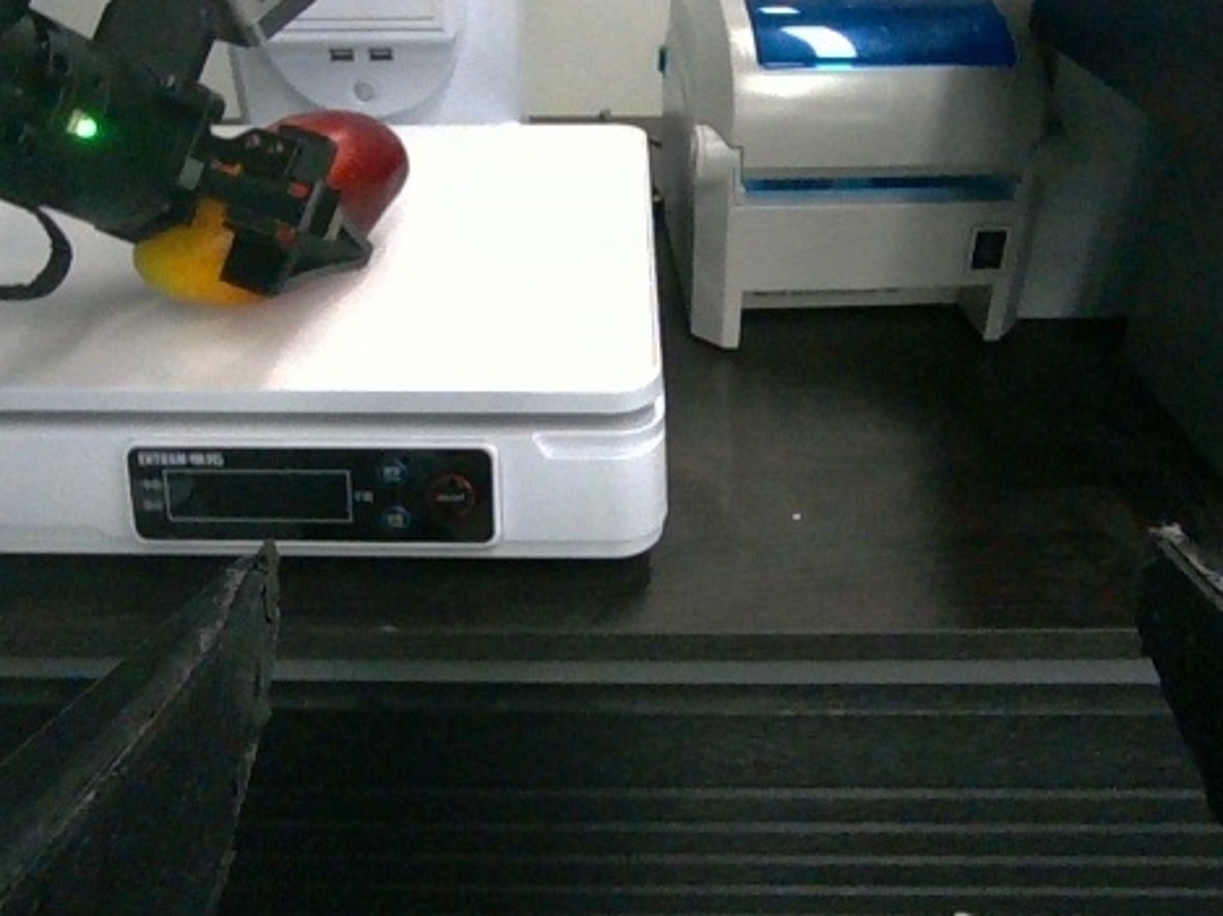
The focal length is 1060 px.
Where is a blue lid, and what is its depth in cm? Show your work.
Location: (958, 24)
Opposite edges: (753, 18), (1000, 14)
Span in the image = √((1000 - 753)² + (18 - 14)²) = 247 px
Physical span ≈ 11.9 cm
Distance = focal length × physical span / span in the image = 1060 × 11.9 / 247 = 51.1 cm
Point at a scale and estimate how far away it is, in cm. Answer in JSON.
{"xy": [118, 387], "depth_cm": 36.6}
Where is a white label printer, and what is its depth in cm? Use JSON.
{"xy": [854, 108], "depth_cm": 49.6}
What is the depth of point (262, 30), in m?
0.363
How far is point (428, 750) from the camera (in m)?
0.411
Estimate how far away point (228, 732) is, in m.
0.090
